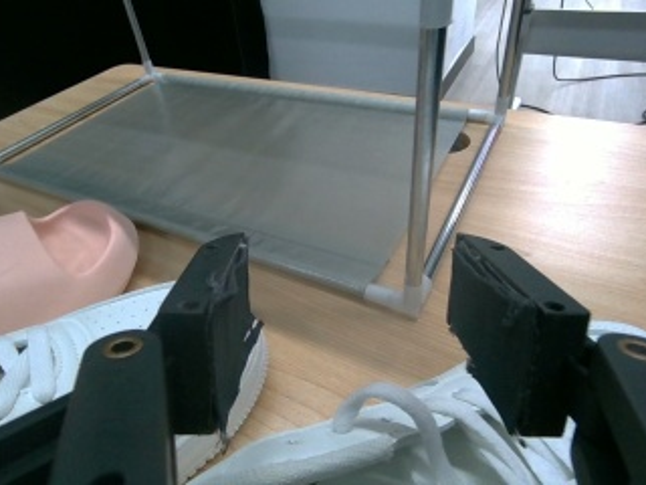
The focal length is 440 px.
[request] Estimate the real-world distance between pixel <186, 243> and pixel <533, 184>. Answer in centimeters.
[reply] 28.1 cm
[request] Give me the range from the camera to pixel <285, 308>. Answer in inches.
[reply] 11.1 in
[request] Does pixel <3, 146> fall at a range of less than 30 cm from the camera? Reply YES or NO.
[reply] NO
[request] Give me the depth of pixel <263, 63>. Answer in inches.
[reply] 74.8 in
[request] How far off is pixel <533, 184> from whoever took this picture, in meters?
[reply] 0.357 m
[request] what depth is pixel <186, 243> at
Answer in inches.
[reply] 13.4 in
